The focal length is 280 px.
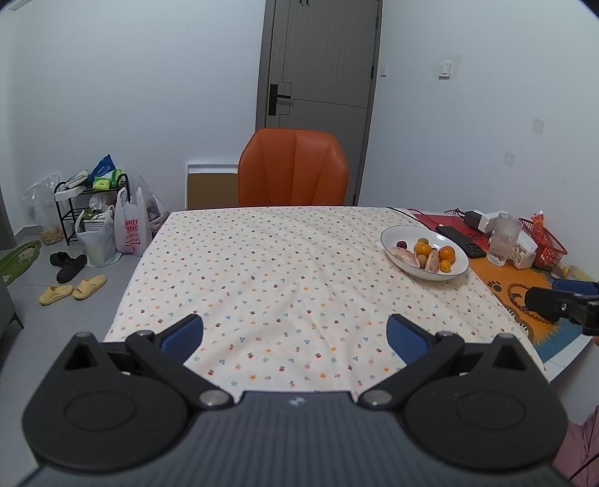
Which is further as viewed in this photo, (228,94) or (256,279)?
(228,94)

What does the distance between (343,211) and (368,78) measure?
1.666m

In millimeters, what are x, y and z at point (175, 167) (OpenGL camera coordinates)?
(-921, 630, -1912)

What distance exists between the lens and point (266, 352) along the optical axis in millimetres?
351

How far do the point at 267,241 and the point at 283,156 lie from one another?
721 millimetres

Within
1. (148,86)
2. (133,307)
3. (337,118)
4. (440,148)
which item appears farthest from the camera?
(337,118)

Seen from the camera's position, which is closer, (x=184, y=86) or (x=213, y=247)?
(x=213, y=247)

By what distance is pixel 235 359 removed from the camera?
332 millimetres

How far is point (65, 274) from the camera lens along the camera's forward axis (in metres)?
1.425

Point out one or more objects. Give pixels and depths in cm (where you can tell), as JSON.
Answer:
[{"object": "orange chair", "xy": [294, 174], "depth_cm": 124.7}, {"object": "red basket", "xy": [545, 244]}, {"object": "floral tablecloth", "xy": [285, 270], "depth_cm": 51.9}]

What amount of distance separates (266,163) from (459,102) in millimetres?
1012

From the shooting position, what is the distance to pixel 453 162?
1193mm

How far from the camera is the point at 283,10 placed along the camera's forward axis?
1.444 meters

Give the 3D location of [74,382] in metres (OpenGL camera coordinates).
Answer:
(-0.060, -0.036, -0.051)

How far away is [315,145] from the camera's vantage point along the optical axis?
1.197 meters

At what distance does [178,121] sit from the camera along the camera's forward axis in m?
1.748

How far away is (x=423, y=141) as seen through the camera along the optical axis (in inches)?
55.56

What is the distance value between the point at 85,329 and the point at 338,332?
145.8 cm
